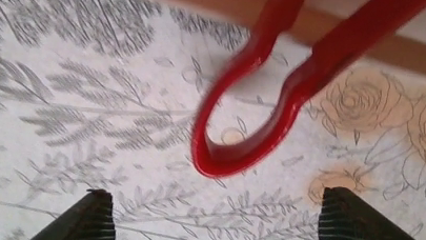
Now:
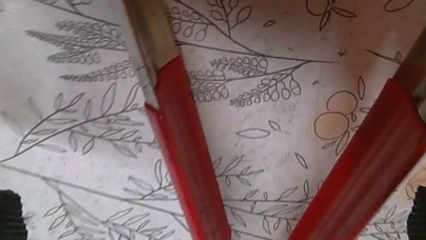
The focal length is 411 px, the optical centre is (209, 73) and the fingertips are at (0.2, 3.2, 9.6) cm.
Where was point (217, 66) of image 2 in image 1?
[140, 125]
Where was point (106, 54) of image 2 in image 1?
[70, 126]
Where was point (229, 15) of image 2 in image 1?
[137, 91]
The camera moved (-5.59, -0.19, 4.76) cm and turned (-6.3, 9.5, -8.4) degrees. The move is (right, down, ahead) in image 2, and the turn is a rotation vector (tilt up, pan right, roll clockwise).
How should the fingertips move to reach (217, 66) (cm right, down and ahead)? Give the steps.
In image 1: (140, 125)
Lens distortion: small
With the camera's turn undone = (140, 125) rotated by (6.3, -9.5, 8.4) degrees = (64, 65)
Parallax in x = 64 - 217 = -153 px
Pixels from centre = 64 - 209 = -145 px
Depth = (focal length * move right - pixels from centre * move ahead) / parallax = (411 * (-5.59) - (-145) * 4.76) / (-153) = (-2297.49 - (-690.2)) / (-153) = -1607.29 / (-153) = 10.5 cm
Right of the camera = (x - centre x) * depth / focal length = (217 - 209) * 10.5 / 411 = 0.2 cm
Down from the camera = (y - centre y) * depth / focal length = (66 - 73) * 10.5 / 411 = -0.2 cm
Offset = (right, down, depth) - fingertips = (0.2, -0.2, 10.5) - (0.2, 3.2, 9.6) = (0.0, -3.4, 0.9) cm
Between the fingers? no
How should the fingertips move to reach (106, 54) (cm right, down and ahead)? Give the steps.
In image 1: (70, 126)
Lens distortion: small
With the camera's turn undone = (70, 126) rotated by (6.3, -9.5, 8.4) degrees = (-14, 55)
Parallax in x = -14 - 106 = -120 px
Pixels from centre = -14 - 209 = -223 px
Depth = (focal length * move right - pixels from centre * move ahead) / parallax = (411 * (-5.59) - (-223) * 4.76) / (-120) = (-2297.49 - (-1061.48)) / (-120) = -1236.01 / (-120) = 10.3 cm
Right of the camera = (x - centre x) * depth / focal length = (106 - 209) * 10.3 / 411 = -2.6 cm
Down from the camera = (y - centre y) * depth / focal length = (54 - 73) * 10.3 / 411 = -0.5 cm
Offset = (right, down, depth) - fingertips = (-2.6, -0.5, 10.3) - (0.2, 3.2, 9.6) = (-2.8, -3.7, 0.7) cm
Between the fingers? no
